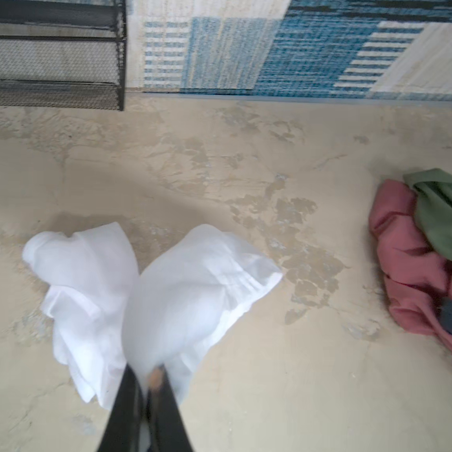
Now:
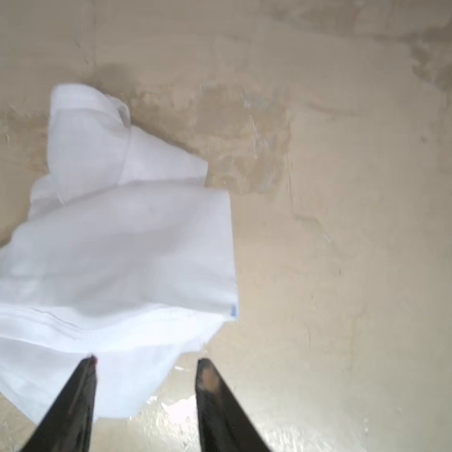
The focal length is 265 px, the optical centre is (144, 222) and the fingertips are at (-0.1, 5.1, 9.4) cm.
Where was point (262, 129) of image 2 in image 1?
[162, 246]
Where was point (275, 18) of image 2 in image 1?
[165, 187]
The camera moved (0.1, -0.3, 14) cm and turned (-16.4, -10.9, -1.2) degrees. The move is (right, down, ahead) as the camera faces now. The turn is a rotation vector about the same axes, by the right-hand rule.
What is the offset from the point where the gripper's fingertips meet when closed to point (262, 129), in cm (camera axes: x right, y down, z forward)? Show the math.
Same point in image 1: (162, 246)
Lens distortion: small
Corrected for the turn = (162, 246) rotated by (16.4, 10.9, 1.2) degrees = (215, 170)
Shift in x = 215 − 262 = -47 px
Pixels from centre = 215 − 144 = 71 px
Depth = (focal length × move right − pixels from centre × move ahead) ÷ shift = (265 × 0.1 − 71 × 14) ÷ (-47) = (26.5 − 994) ÷ (-47) = -967.5 ÷ (-47) = 20.6 cm
Right of the camera ≈ 9.3 cm
Down from the camera ≈ -6.8 cm
Offset = (right, down, depth) − fingertips = (9.3, -6.8, 20.6) − (-0.1, 5.1, 9.4) = (9.4, -11.9, 11.2) cm
Between the fingers? no
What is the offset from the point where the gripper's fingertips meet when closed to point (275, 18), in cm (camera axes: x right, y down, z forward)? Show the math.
Same point in image 1: (165, 187)
Lens distortion: small, but non-square pixels can throw off triangulation
Depth ≈ 21.3 cm
Right of the camera ≈ 10.6 cm
Down from the camera ≈ -15.4 cm
Offset = (right, down, depth) − fingertips = (10.6, -15.4, 21.3) − (-0.1, 5.1, 9.4) = (10.7, -20.5, 11.9) cm
Between the fingers? no
